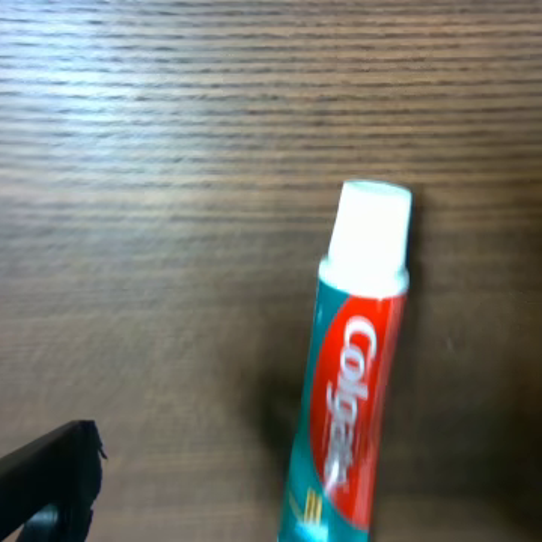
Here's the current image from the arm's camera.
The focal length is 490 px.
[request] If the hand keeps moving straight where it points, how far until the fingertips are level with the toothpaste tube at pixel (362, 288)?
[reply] 27 millimeters ahead.
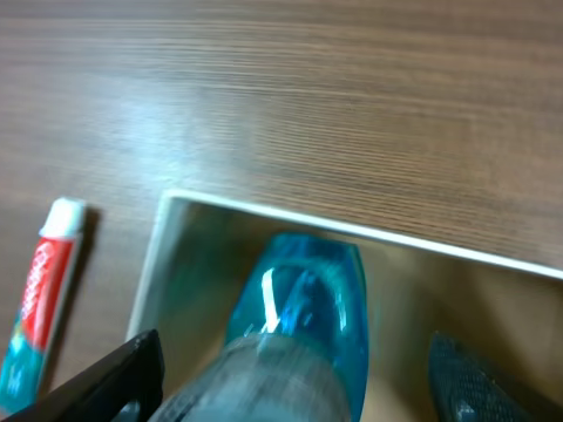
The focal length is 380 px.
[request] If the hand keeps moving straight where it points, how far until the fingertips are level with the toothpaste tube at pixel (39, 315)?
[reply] 112 millimeters ahead.
